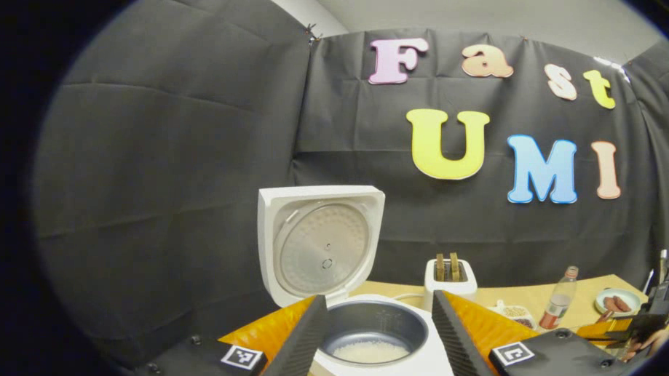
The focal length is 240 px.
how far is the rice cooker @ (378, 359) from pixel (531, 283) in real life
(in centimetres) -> 81
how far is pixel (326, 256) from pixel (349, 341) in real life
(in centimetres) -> 25
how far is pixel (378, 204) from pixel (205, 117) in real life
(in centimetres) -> 66
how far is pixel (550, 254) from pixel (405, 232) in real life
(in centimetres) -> 67
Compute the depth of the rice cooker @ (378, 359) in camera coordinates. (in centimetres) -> 34
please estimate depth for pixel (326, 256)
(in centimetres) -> 40
